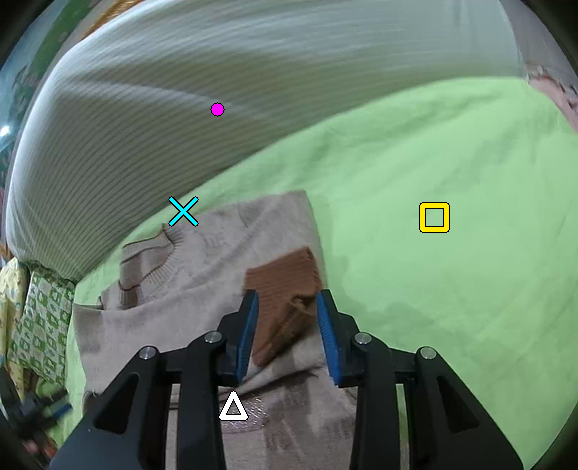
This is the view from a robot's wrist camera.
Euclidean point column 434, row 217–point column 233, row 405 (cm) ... 23.5
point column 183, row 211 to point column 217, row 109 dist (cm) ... 14.7
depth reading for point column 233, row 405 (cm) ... 14.8
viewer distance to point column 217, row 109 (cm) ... 22.6
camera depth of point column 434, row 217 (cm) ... 16.1
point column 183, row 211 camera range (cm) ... 28.8
